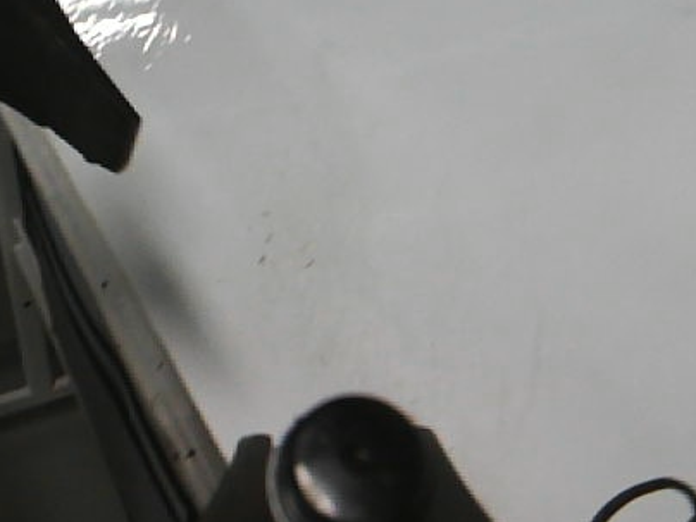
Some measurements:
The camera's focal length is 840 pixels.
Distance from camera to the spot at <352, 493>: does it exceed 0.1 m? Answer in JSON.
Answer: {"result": false}
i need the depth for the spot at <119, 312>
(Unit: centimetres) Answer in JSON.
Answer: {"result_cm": 40.2}
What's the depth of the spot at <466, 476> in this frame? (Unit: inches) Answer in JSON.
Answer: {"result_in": 11.1}
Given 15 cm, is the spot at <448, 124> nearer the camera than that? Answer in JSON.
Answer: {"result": false}
